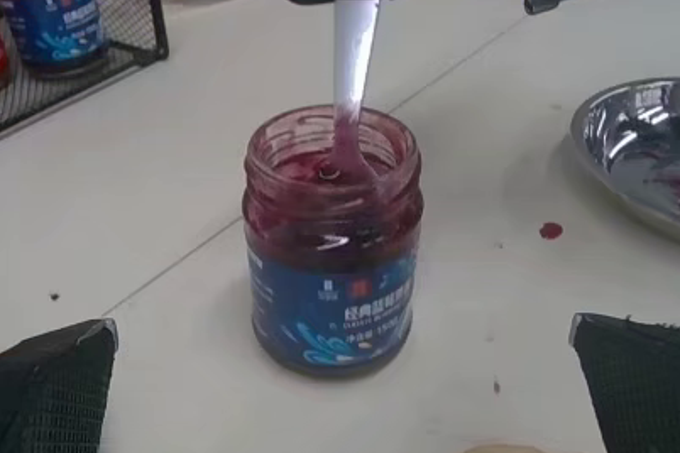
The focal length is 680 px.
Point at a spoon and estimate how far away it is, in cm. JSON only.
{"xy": [356, 14], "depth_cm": 20.1}
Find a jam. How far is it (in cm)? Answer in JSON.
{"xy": [330, 237], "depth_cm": 20.0}
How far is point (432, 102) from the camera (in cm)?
39.4
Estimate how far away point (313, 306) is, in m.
0.217
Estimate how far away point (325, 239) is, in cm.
20.1
